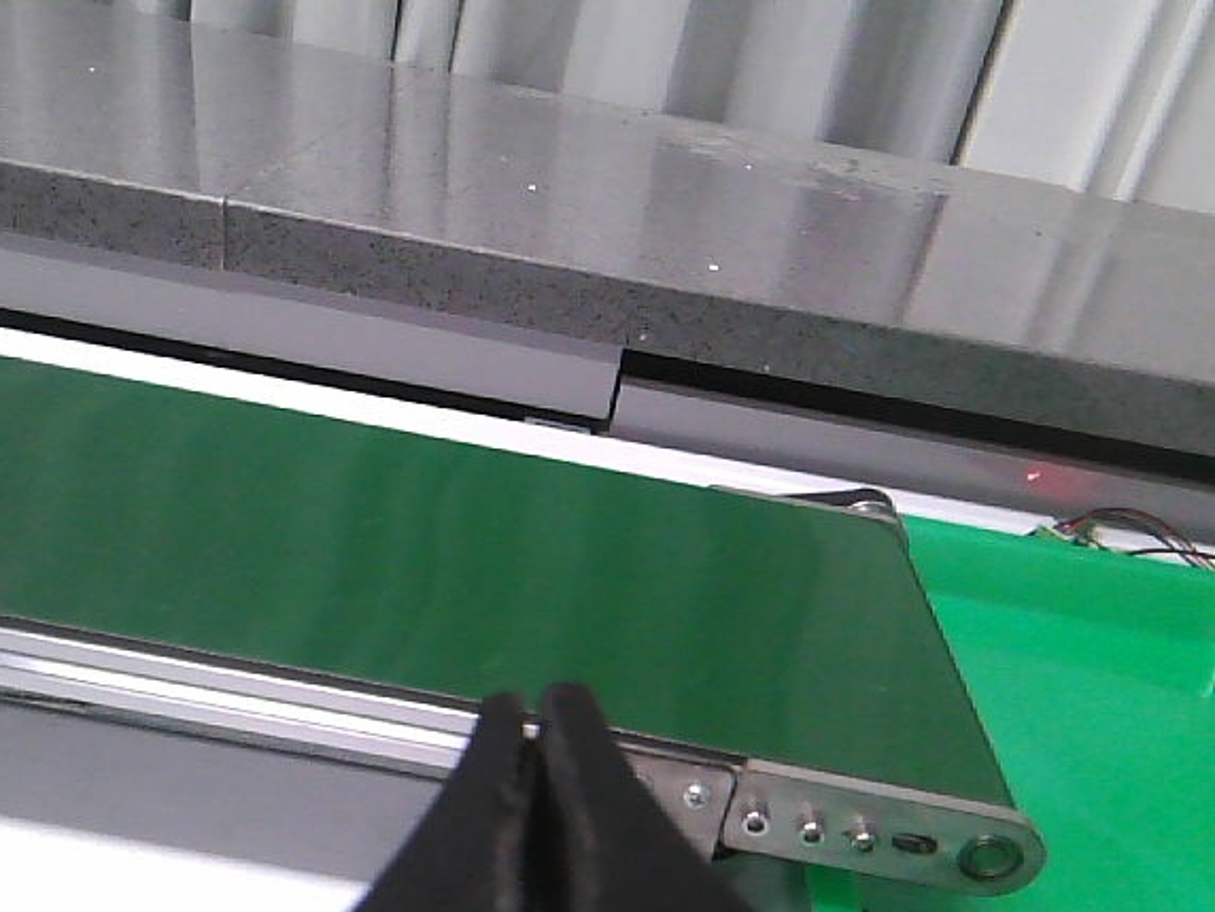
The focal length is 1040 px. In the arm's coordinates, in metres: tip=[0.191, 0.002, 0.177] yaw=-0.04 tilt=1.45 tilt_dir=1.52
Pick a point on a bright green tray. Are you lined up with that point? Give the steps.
Bright green tray: pixel (1067, 702)
Where the gripper would land, going straight down: below the image
Gap right in the image: about 0.245 m
Gap up in the image: about 0.266 m
Image right, in the arm's axes = (cos(yaw), sin(yaw)) = (cos(-0.04), sin(-0.04)) = (0.999, -0.040)
Image up, in the arm's axes = (-sin(yaw), cos(yaw)) = (0.040, 0.999)
Move = gap right * image right + gap up * image up = 0.245 * (0.999, -0.040) + 0.266 * (0.040, 0.999) = (0.255, 0.256) m
Target = tip + move = (0.191, 0.002) + (0.255, 0.256) = (0.446, 0.258) m
Length of the move = sqrt(0.255^2 + 0.256^2) = 0.361 m
Lined up (within 0.02 m)? 0.361 >= 0.02, so no
